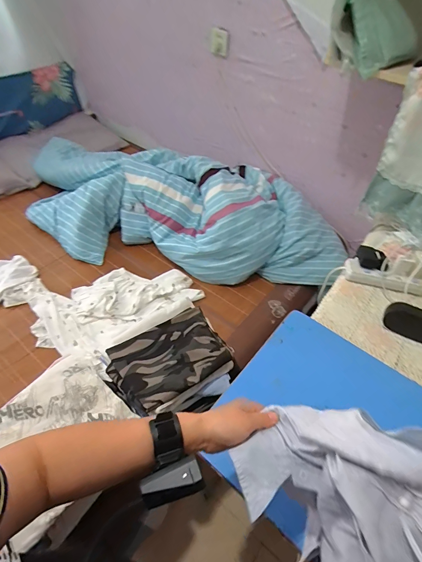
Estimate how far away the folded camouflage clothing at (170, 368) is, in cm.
72.6
